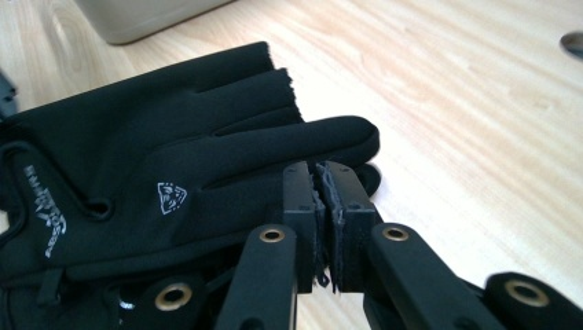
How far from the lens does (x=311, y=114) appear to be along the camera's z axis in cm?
24.3

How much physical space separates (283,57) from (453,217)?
0.663 feet

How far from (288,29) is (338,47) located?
6.2cm

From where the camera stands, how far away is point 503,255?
170 mm

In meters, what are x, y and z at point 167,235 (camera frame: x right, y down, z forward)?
(-0.055, 0.032, 0.133)

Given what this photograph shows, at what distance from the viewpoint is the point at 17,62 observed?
12.18 inches

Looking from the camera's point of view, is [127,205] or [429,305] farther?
[127,205]

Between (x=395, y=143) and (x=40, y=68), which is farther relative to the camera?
(x=40, y=68)

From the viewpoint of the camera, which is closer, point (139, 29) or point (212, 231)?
point (212, 231)

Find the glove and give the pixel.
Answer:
(139, 165)

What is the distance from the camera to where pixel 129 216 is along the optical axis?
0.144 meters

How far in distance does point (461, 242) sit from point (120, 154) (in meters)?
0.199

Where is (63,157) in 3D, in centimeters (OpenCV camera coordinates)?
(-11.7, -0.4, 15.3)

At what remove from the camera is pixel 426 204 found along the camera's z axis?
0.192 metres

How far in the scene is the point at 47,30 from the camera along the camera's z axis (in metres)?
0.340

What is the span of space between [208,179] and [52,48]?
0.309 metres

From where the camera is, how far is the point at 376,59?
0.909 feet

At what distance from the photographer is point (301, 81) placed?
267mm
